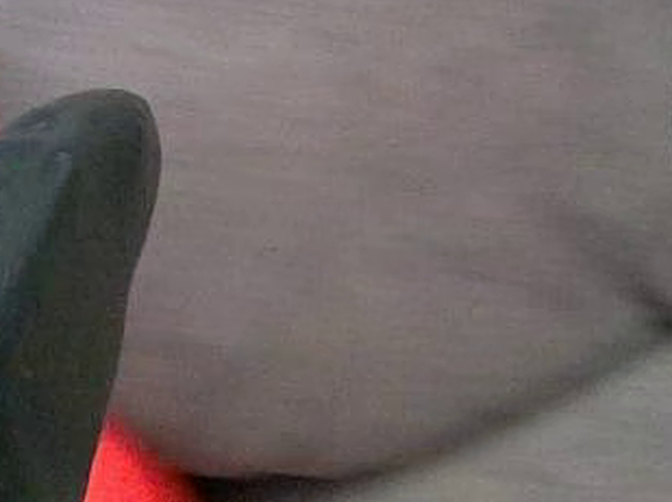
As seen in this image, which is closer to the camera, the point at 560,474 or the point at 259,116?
the point at 259,116

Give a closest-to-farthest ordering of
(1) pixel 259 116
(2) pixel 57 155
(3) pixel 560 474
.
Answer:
(2) pixel 57 155
(1) pixel 259 116
(3) pixel 560 474

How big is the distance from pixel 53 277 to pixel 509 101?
6.67 inches

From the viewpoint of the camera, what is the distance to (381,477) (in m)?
0.244

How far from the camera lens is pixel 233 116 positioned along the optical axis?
0.685ft

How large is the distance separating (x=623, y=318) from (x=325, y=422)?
8.3 centimetres

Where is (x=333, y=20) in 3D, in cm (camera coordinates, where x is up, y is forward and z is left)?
(5.7, 21.4, 0.1)

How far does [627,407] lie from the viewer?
25.3 centimetres

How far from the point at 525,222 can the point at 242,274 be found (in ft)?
0.233

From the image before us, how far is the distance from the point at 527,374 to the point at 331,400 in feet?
0.169

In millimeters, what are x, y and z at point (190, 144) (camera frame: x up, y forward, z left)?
(26, 210, 36)

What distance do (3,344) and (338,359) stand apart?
16.2cm

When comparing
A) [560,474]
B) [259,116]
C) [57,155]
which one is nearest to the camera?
[57,155]

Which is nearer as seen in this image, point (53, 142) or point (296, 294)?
point (53, 142)

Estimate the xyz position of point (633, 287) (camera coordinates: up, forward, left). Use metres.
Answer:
(-0.009, 0.236, -0.078)

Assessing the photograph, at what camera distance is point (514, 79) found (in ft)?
0.720

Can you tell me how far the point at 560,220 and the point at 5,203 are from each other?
0.578 ft

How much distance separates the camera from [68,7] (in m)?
0.227

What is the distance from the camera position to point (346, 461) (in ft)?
0.779

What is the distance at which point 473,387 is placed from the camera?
230 mm

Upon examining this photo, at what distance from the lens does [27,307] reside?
0.207 ft

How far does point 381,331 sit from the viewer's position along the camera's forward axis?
0.217 meters

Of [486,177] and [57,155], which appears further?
[486,177]
